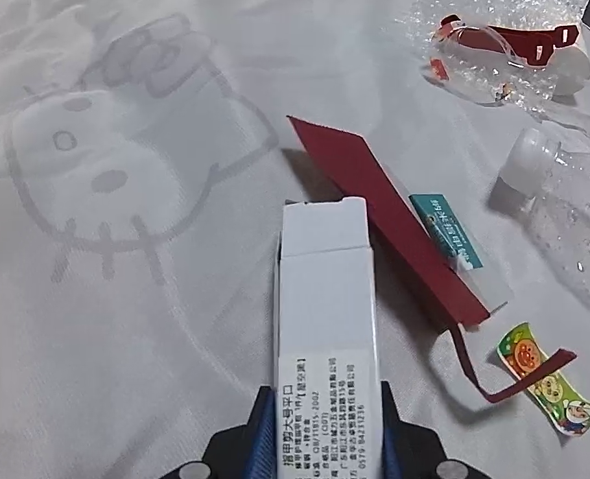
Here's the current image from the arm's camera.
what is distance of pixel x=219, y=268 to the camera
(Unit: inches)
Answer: 5.5
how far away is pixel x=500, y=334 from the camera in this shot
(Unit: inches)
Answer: 5.4
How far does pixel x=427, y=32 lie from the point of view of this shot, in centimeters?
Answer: 25.7
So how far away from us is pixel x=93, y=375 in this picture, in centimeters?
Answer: 10.5
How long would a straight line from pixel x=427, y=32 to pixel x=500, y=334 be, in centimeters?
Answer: 22.8
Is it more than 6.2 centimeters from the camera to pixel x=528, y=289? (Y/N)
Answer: Y.
